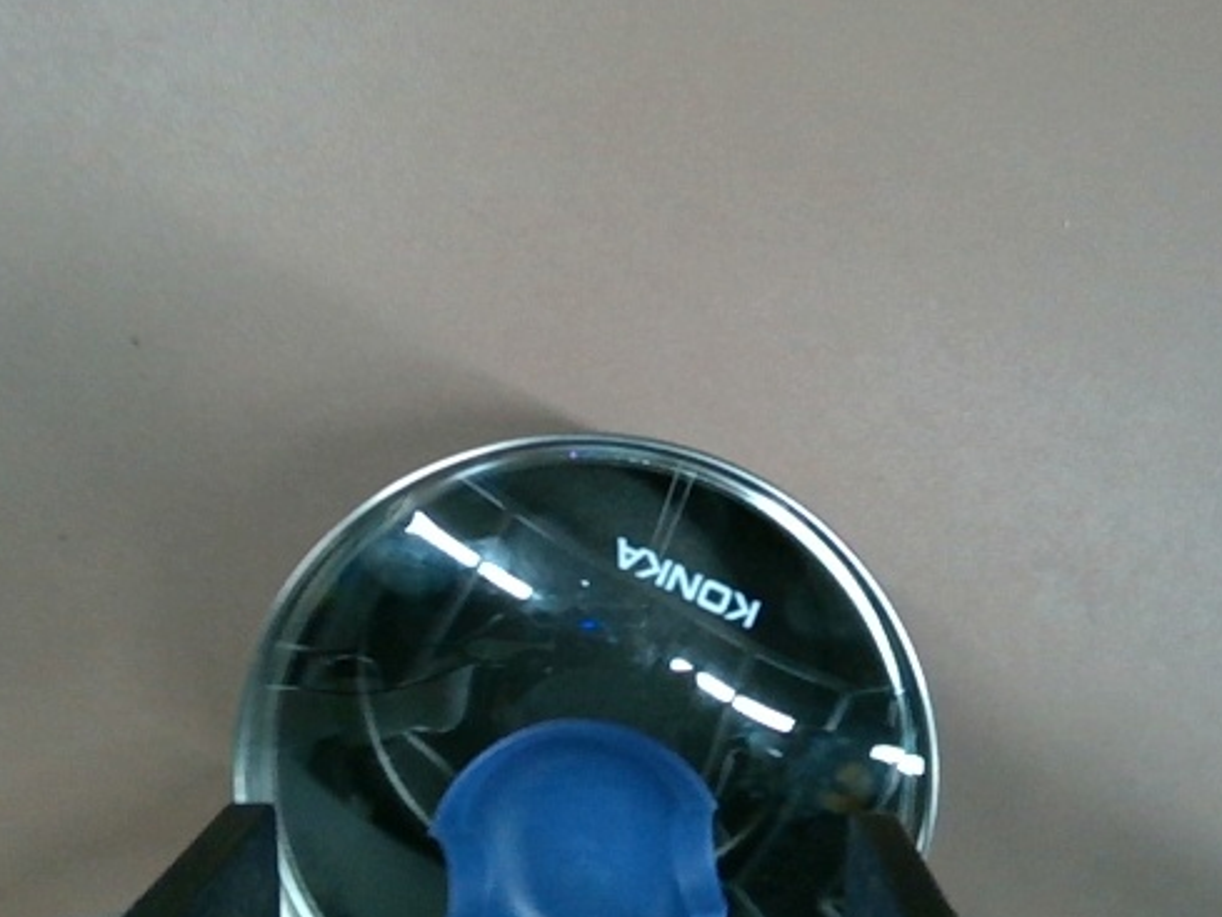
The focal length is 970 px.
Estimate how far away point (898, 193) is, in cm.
30.3
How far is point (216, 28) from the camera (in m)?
0.29
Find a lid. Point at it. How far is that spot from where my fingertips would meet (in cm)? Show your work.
Where the fingertips would meet: at (564, 866), depth ≈ 16.4 cm
Lid: at (635, 588), depth ≈ 24.1 cm
Ahead = object depth − fingertip depth = 24.1 − 16.4 = 7.7 cm
Right of the fingertips ≈ 1.3 cm
Down from the fingertips ≈ -4.0 cm
Distance = √(ahead² + right² + down²) = √(7.7² + 1.3² + (-4.0)²) = 8.8 cm
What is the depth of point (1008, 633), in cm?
32.0
